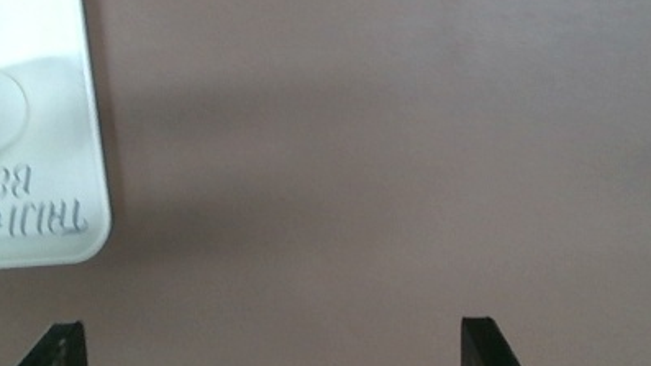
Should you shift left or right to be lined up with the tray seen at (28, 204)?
left
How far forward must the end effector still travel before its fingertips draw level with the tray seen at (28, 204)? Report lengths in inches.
about 11.9 in
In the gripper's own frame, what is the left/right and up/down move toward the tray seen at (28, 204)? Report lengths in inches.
7.8 in left; 2.1 in down
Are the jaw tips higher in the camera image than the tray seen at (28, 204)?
no
